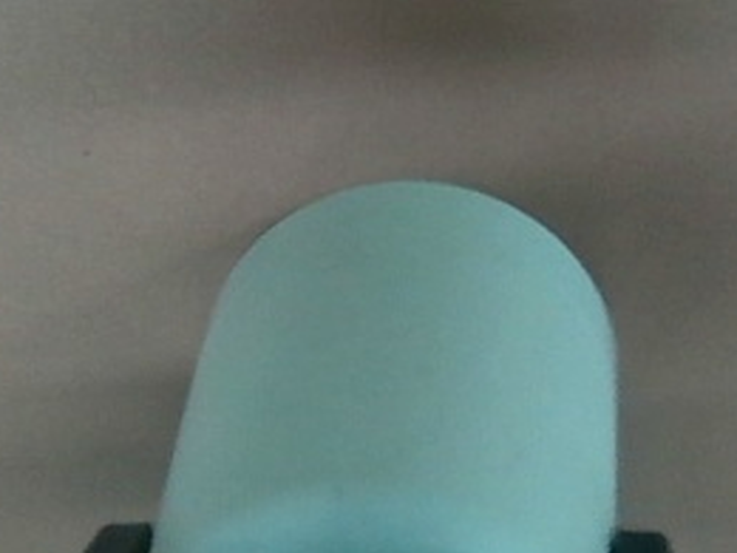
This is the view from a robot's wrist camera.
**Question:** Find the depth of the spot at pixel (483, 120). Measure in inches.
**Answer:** 7.3 inches.

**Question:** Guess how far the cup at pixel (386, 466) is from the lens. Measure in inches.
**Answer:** 5.2 inches.

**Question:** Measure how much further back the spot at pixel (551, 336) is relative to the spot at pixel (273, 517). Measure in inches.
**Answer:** 1.4 inches.

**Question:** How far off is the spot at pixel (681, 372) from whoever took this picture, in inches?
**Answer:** 7.9 inches.

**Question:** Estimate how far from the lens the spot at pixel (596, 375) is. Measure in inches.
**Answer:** 6.7 inches.

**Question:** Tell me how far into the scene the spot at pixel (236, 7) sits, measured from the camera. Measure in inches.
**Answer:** 7.1 inches.

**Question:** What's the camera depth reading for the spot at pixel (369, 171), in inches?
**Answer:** 7.5 inches.

